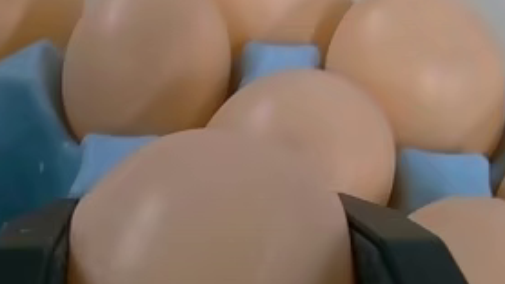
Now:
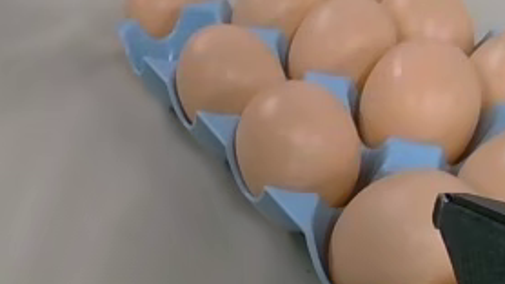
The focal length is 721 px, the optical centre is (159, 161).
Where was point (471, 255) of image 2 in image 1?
on the gripper
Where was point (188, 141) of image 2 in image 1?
out of view
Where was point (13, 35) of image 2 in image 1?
out of view
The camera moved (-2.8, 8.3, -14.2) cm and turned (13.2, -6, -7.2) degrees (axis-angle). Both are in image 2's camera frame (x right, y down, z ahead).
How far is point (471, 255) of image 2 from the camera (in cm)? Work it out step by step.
Same point in image 1: it moves with the camera, so can't triangulate
Estimated depth ≈ 9.5 cm
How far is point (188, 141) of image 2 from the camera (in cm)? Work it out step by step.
Same point in image 1: out of view, so can't triangulate
Estimated depth ≈ 31.6 cm
